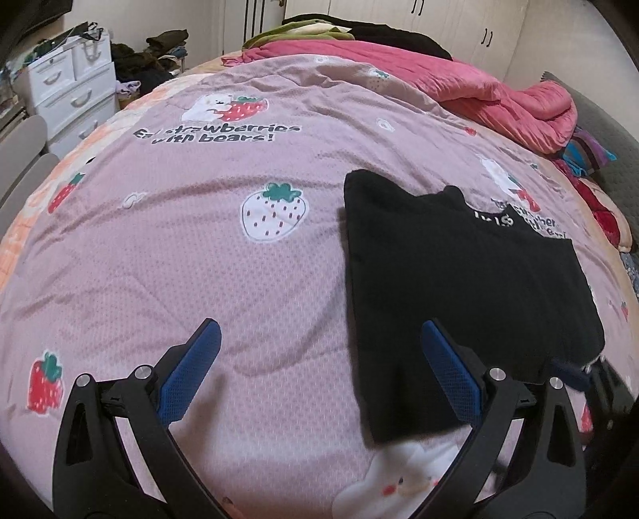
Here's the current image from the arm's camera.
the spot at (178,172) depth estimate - 228mm
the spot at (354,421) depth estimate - 124mm
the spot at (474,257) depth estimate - 213mm
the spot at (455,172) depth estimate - 341mm
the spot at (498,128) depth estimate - 683mm
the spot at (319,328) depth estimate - 161mm
